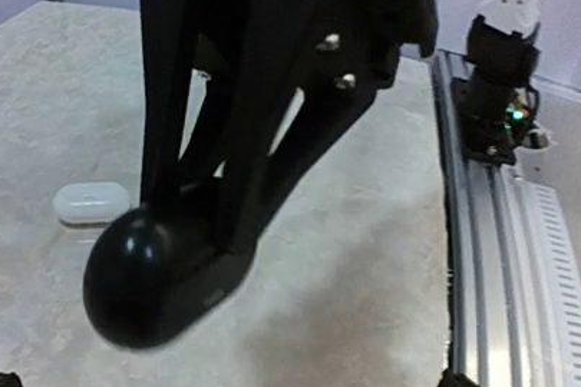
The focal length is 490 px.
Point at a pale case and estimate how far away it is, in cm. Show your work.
Pixel: (91, 202)
Opposite edges: (53, 204), (129, 204)
Apparent span = 129 − 53 = 76 px
Actual span ≈ 6.6 cm
Depth = focal length × actual span ÷ apparent span = 490 × 6.6 ÷ 76 = 42.6 cm
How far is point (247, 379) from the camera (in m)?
0.302
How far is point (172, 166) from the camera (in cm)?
15.2
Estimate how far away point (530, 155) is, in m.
0.526
